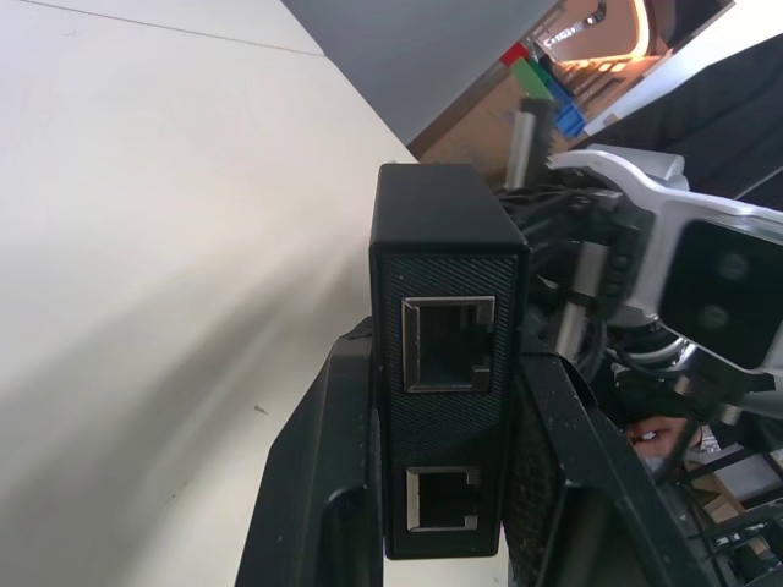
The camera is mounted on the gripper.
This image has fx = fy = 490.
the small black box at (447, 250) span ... 7.3 centimetres
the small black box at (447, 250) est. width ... 2.1 centimetres
